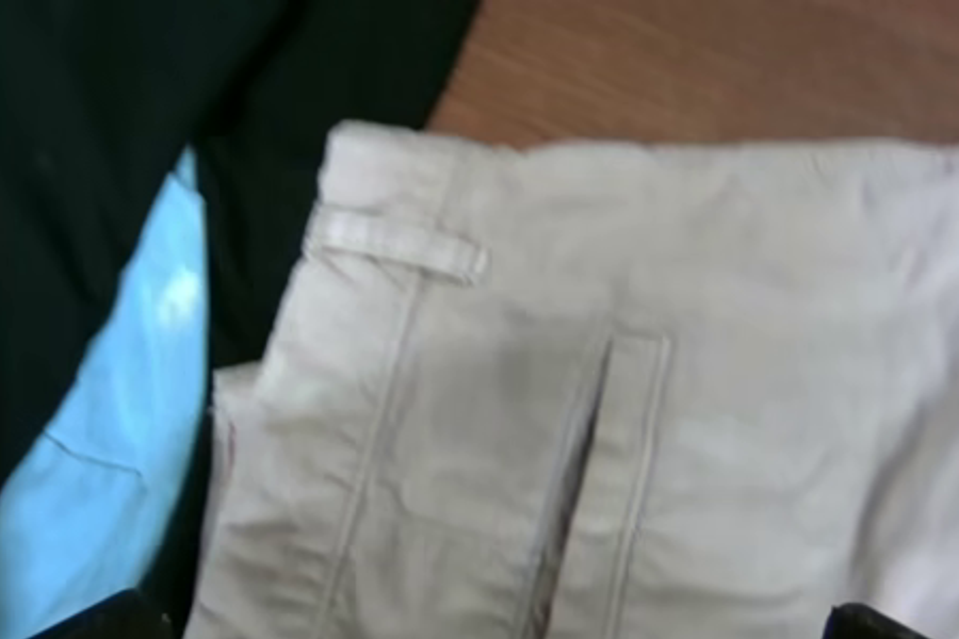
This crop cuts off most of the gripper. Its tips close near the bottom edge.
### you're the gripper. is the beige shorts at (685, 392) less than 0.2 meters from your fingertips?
yes

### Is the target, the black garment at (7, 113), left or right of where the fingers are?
left

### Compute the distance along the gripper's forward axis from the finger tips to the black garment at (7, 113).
16.1 centimeters

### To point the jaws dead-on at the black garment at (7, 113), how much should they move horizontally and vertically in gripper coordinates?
left by 15.4 centimeters, up by 5.4 centimeters

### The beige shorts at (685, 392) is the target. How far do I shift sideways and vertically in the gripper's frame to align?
right by 6.2 centimeters, down by 2.8 centimeters

